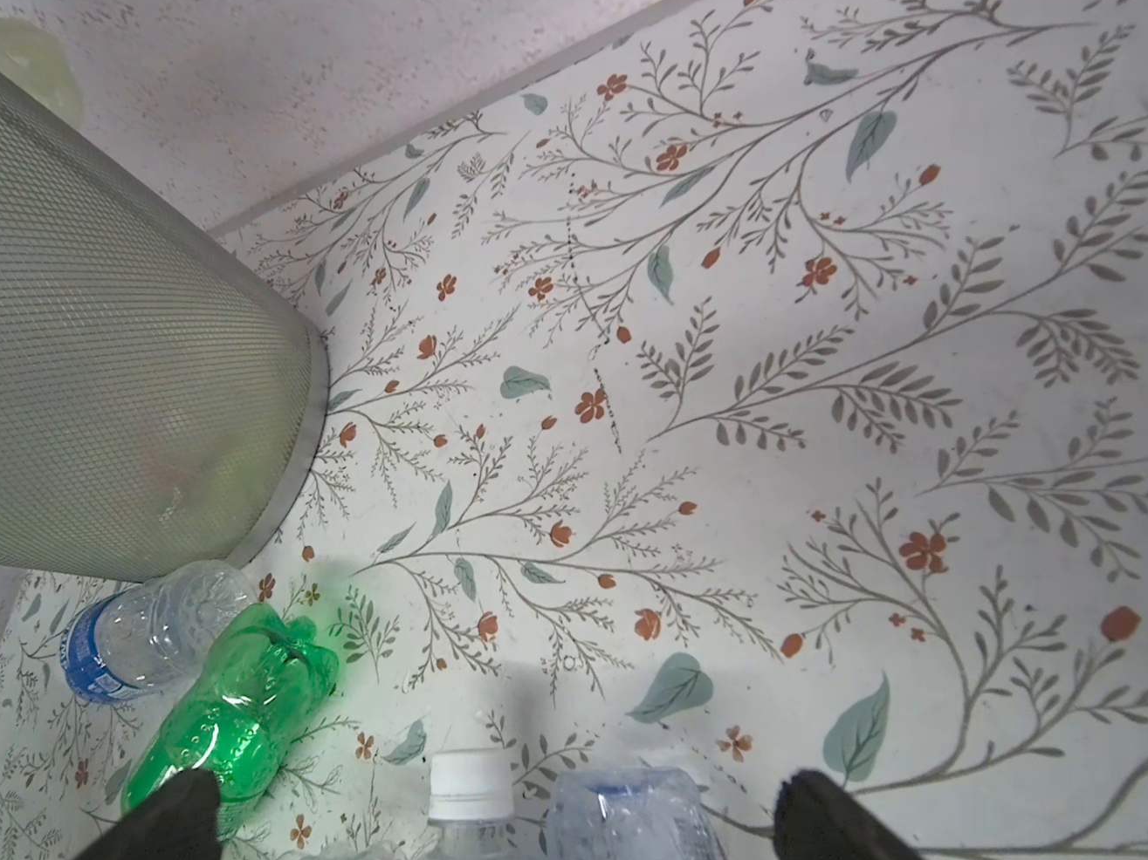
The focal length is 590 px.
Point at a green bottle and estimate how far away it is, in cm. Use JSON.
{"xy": [231, 726], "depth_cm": 28.2}
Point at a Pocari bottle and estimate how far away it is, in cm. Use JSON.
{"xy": [138, 643], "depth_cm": 33.7}
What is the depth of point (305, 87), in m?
0.487
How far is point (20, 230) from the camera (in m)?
0.253
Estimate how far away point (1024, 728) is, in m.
0.170
